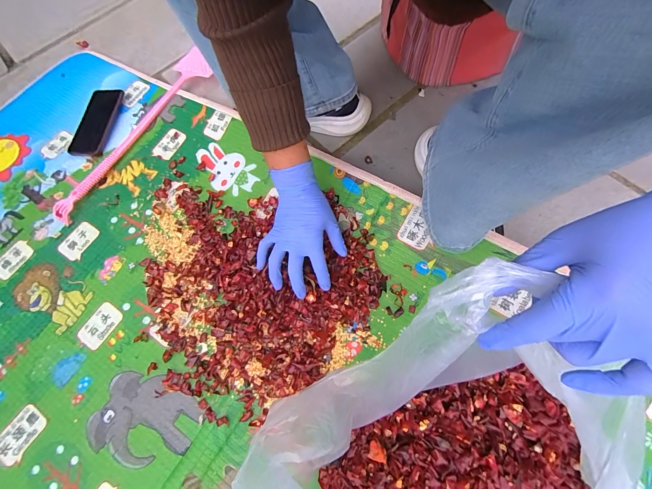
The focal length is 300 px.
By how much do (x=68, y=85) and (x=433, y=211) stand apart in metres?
0.896

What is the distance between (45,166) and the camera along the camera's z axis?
62.1cm

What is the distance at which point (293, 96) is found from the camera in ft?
1.171

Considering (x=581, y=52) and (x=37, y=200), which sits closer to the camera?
(x=581, y=52)

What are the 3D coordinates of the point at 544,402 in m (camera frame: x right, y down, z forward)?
(0.247, 0.179, 0.339)

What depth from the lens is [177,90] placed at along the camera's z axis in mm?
656

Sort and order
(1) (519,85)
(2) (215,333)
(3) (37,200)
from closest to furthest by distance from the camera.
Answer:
(1) (519,85), (2) (215,333), (3) (37,200)

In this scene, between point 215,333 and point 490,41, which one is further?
point 490,41

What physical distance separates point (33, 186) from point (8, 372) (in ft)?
1.180

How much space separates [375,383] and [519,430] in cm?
19.8

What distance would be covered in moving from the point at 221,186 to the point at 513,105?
47.0cm

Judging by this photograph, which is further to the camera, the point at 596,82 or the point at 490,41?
the point at 490,41

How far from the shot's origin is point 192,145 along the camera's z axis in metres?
0.598

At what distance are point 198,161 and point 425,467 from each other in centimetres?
60.2

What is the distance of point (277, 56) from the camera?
327 mm

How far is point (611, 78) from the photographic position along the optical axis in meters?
0.176

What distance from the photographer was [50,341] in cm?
48.0

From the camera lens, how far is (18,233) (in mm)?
569

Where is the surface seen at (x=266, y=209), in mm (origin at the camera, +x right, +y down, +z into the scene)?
(-106, -62, 534)

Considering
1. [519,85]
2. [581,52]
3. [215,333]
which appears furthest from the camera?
[215,333]

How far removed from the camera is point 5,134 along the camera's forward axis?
0.670 m

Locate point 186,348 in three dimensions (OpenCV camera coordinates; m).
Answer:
(-0.215, 0.160, 0.460)

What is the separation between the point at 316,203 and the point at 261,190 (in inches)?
6.66
